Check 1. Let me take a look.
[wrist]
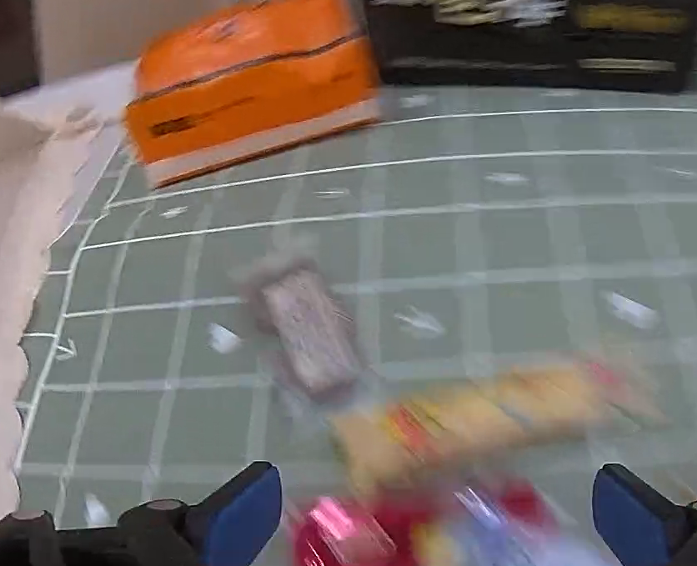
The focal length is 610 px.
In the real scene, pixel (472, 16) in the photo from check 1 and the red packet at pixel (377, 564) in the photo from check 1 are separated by 12.8 in, point to point.
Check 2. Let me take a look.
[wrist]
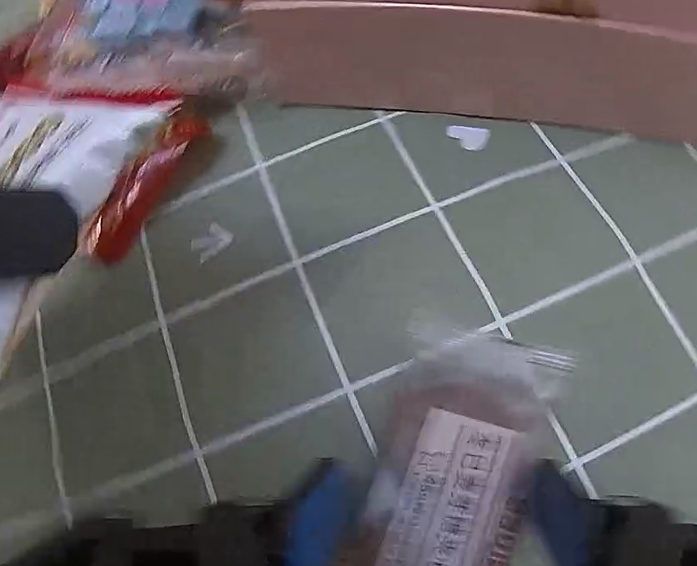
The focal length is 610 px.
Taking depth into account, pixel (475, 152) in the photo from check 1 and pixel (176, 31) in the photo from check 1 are 7.9 in apart.
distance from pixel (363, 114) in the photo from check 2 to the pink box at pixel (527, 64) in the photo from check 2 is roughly 2.7 in
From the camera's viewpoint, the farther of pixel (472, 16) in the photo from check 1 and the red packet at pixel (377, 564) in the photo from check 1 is pixel (472, 16) in the photo from check 1.
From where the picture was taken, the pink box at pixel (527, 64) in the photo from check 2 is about 7.9 in away.
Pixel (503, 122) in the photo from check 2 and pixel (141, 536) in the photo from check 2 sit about 7.7 in from each other.
